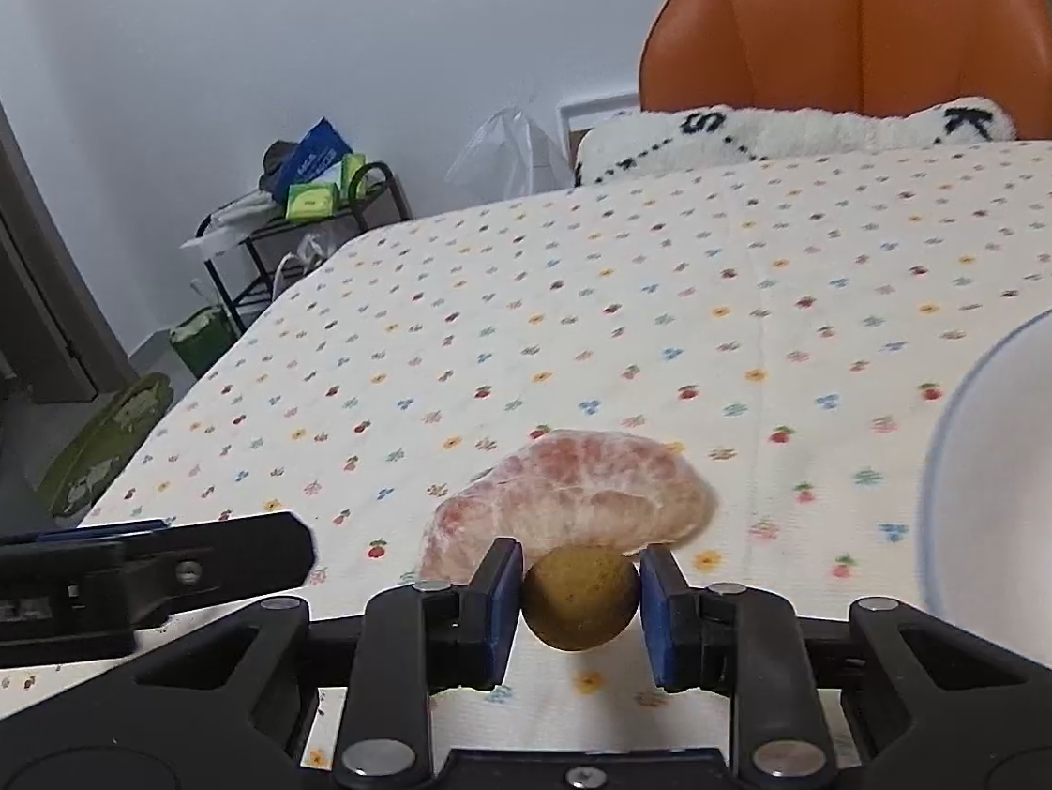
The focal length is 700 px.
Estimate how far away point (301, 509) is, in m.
0.258
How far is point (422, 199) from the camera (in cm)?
185.6
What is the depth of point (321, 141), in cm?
171.2
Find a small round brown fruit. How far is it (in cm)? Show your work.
Pixel: (578, 592)
Edge pixels: (580, 547), (580, 649)
Size in pixels = 649 - 547 = 102 px
True size ≈ 1.9 cm
Distance from the camera = focal length · true size / size in pixels = 700 · 1.9 / 102 = 13.0 cm
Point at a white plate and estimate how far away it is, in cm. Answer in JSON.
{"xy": [1026, 524], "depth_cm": 15.1}
